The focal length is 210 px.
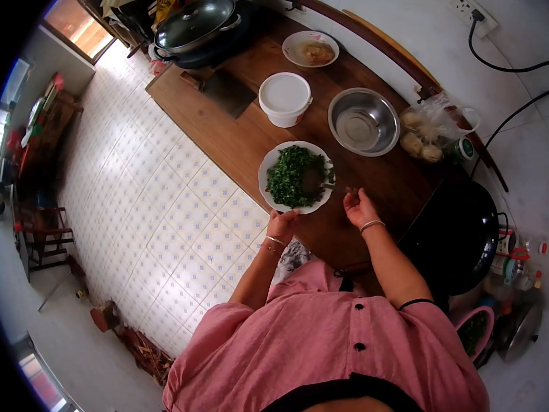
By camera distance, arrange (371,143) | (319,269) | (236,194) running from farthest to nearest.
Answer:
(236,194), (371,143), (319,269)

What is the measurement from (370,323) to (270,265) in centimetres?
28.8

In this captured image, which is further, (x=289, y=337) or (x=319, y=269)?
(x=319, y=269)

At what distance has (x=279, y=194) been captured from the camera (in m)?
0.544

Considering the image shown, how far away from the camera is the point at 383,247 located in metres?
0.401

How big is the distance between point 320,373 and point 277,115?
0.510m

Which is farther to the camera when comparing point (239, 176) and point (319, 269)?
point (239, 176)

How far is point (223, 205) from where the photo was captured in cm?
140.5

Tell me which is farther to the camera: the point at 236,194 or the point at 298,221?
the point at 236,194

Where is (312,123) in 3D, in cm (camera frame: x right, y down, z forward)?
(10.9, -24.8, 59.8)

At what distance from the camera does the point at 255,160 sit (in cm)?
61.4

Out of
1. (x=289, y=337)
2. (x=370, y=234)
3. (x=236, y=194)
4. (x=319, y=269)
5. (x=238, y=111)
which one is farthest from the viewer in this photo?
(x=236, y=194)

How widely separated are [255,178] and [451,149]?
60.4 cm

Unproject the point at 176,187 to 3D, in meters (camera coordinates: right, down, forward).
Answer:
(-0.740, -0.142, 1.462)

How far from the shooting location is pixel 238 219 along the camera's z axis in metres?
1.398

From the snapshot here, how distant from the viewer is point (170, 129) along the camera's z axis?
1.459 m

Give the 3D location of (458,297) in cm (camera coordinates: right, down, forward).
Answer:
(72.0, 37.3, 54.4)

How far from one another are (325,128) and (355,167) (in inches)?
5.91

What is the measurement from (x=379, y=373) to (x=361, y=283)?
438 mm

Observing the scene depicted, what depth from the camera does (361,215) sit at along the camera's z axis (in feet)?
1.627

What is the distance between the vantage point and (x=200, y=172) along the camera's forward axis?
1.420m

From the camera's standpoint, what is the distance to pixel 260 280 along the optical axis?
454 millimetres

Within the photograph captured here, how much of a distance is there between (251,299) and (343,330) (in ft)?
0.800
